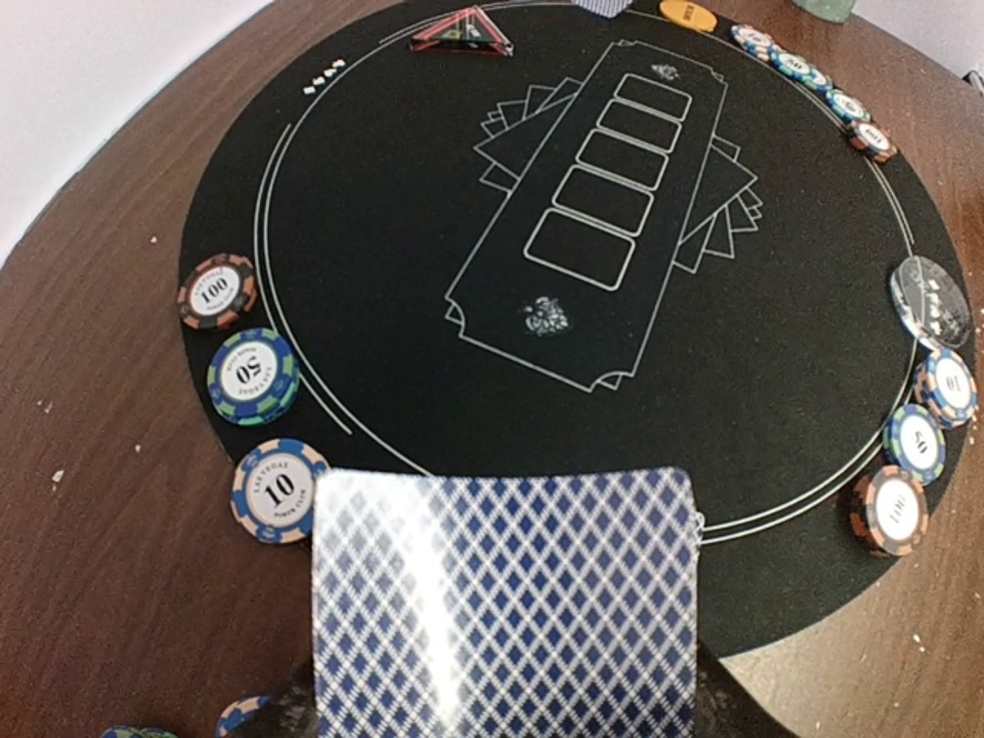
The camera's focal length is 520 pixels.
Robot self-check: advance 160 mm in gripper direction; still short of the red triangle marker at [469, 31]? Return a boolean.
True
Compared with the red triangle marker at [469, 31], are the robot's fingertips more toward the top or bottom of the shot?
Bottom
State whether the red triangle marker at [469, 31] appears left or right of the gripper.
left
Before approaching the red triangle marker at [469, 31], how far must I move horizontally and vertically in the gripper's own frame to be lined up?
Left: 29 mm, up: 184 mm
